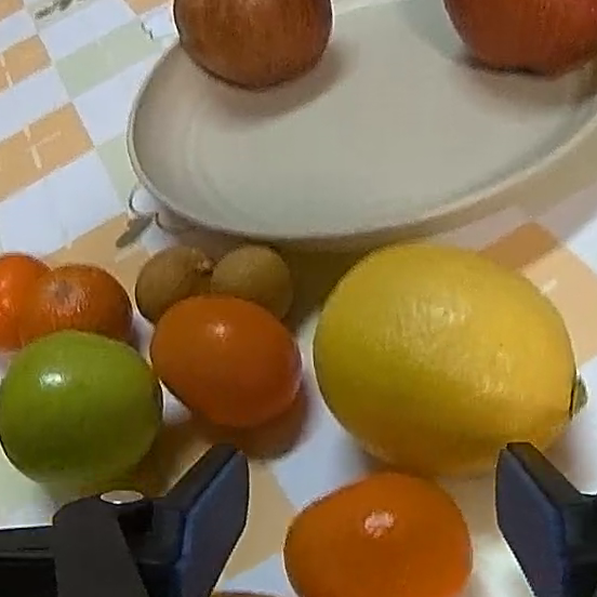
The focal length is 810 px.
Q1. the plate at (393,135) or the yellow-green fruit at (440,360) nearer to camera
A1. the yellow-green fruit

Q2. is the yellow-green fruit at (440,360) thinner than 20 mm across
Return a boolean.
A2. false

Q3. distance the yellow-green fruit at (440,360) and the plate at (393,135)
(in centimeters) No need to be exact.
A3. about 14 cm

